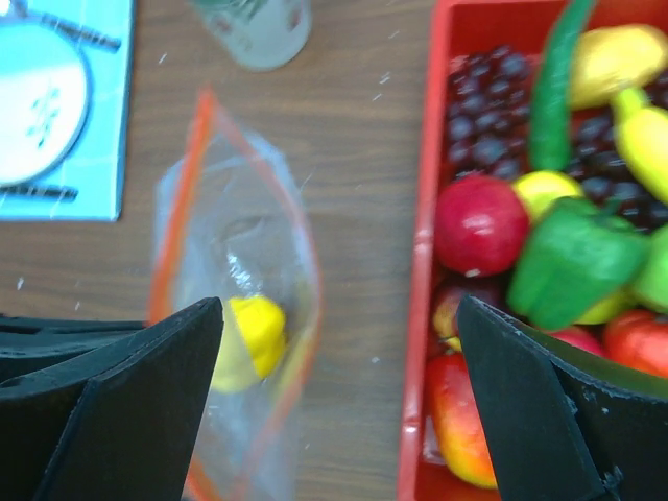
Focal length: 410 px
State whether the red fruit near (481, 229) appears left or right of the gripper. right
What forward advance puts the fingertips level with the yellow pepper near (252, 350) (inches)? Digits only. 3.4
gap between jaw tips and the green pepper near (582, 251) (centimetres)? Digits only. 18.9
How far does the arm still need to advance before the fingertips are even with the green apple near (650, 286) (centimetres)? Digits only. 8.2
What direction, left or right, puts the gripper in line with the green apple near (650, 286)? right
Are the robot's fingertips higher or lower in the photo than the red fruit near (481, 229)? lower
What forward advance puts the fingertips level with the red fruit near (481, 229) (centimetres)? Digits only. 11.6
